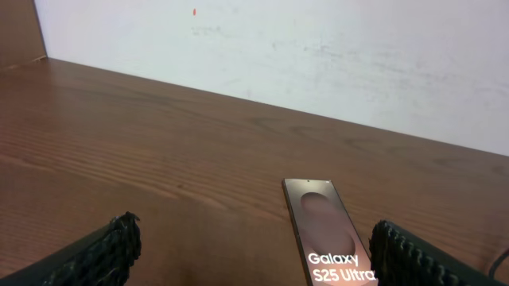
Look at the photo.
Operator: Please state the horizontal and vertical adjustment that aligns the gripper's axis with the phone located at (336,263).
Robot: right 8.5 centimetres, down 16.1 centimetres
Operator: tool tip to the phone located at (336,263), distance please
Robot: 21.6 centimetres
